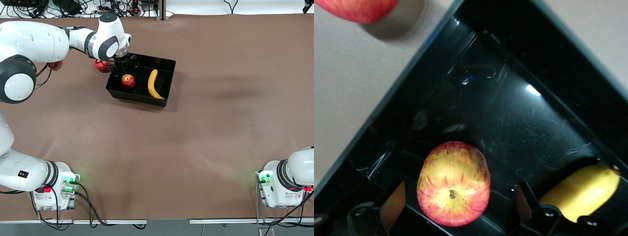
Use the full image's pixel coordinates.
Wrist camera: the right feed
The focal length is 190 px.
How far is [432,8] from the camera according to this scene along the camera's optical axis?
0.608ft

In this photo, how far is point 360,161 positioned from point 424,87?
85 millimetres

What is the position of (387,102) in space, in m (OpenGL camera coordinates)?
(-0.049, 0.010, -0.110)

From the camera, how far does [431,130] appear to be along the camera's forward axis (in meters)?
0.216

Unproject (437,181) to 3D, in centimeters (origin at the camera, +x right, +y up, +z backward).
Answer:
(-2.9, -5.1, -15.8)

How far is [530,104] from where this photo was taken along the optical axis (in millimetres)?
209

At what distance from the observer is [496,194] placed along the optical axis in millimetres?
238

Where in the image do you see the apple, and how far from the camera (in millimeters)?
[453,189], 160 millimeters

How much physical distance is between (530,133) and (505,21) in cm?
12.1

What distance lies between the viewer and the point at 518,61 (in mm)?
197

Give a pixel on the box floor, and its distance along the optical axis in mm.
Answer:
(509,113), 211 mm

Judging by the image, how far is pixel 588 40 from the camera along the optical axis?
19.2 centimetres

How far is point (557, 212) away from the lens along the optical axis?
105 millimetres

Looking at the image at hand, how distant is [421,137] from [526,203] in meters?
0.139

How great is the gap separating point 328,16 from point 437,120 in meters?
0.148

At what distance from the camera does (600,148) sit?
22.2cm

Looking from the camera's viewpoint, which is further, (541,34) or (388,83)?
(388,83)

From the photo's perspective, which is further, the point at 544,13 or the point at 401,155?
the point at 401,155

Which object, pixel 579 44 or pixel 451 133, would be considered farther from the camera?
pixel 451 133
